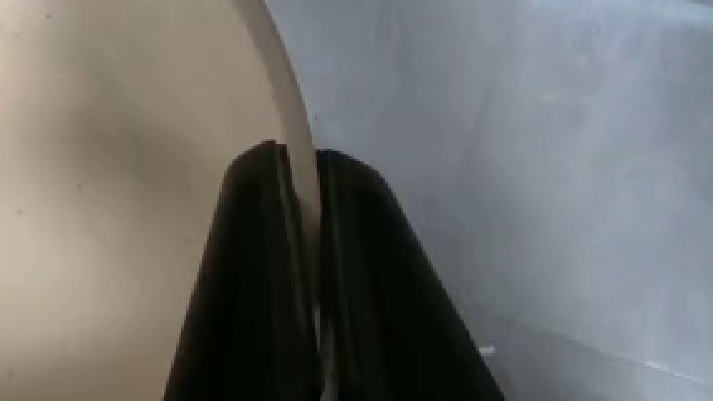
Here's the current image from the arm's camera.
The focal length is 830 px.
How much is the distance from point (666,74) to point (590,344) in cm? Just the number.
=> 21
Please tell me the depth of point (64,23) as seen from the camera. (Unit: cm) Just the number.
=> 16
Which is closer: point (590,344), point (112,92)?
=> point (112,92)
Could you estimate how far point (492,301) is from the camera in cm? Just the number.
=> 68
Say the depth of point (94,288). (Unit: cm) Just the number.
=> 17
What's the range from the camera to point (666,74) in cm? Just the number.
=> 66
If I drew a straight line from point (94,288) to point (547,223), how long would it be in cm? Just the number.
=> 54
